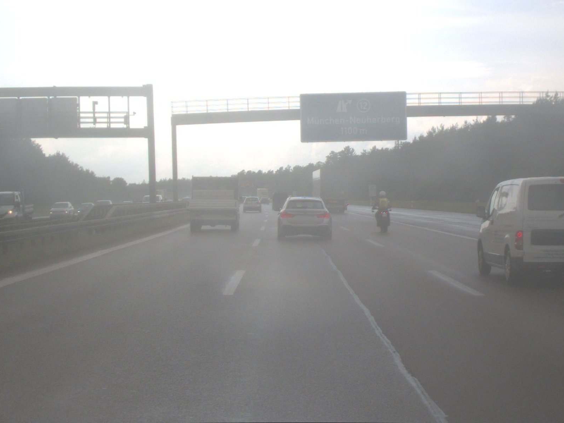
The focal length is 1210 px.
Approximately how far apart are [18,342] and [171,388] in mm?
3540

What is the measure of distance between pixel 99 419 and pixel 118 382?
1.65 m

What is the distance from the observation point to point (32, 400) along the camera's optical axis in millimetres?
8869

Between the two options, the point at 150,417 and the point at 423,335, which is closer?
the point at 150,417

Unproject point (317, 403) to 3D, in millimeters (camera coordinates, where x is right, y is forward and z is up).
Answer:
(257, 8790, -1384)

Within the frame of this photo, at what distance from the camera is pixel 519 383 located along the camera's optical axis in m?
9.65

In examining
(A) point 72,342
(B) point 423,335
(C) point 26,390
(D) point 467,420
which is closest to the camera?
(D) point 467,420

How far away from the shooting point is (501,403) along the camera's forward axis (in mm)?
8753

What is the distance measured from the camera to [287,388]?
30.8 feet

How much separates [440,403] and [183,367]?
116 inches

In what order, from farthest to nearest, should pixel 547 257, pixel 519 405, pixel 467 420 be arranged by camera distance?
pixel 547 257 → pixel 519 405 → pixel 467 420

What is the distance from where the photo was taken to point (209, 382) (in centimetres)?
972

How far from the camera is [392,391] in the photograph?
9166 millimetres

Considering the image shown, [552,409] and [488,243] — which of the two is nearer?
[552,409]

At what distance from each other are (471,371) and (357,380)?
1274 mm

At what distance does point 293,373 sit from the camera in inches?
404

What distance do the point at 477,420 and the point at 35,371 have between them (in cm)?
382

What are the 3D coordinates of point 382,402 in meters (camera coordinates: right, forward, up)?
(0.73, 8.76, -1.37)

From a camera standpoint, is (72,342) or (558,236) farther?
(558,236)

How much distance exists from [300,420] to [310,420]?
0.22 ft

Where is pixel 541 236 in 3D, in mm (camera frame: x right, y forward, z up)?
(4021, 18714, -380)

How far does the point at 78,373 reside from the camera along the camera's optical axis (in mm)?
10352

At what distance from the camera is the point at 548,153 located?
18.6 meters
